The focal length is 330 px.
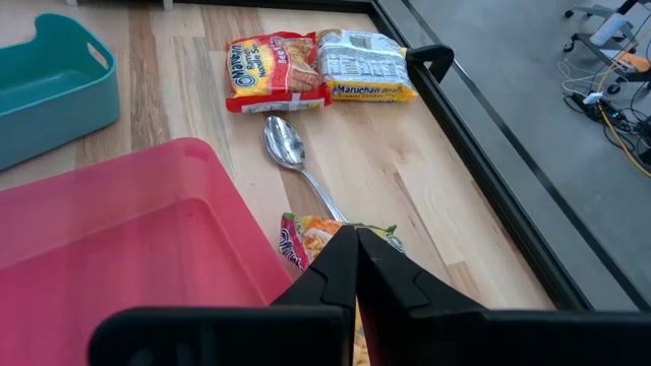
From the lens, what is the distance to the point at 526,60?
2596mm

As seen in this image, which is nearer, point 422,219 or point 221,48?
point 422,219

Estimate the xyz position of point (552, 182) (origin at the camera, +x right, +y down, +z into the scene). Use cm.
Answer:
(128.1, -1.6, 185.9)

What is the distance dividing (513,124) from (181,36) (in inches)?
85.15

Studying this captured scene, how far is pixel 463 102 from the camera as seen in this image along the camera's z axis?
2090 mm

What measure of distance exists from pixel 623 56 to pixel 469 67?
1.239 meters

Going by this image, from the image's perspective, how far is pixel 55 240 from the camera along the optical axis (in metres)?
0.244

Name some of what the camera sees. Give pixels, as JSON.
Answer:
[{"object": "ramen packet", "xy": [328, 236]}]

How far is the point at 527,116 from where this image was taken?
2.168m

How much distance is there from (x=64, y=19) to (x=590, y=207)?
2287 millimetres

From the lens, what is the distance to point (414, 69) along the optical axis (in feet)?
1.542

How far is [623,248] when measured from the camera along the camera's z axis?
1.688 meters

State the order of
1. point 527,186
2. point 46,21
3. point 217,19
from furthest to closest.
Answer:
point 527,186
point 217,19
point 46,21

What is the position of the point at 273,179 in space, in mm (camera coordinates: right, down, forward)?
(-52, -6, 327)

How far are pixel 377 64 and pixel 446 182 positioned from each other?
167 mm

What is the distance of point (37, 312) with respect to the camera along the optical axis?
0.726 feet

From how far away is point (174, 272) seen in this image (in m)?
0.256

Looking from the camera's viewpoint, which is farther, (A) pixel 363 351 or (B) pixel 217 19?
(B) pixel 217 19
